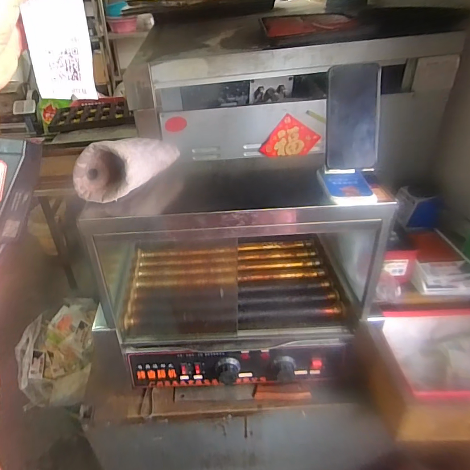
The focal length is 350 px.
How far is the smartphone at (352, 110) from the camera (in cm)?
54.4
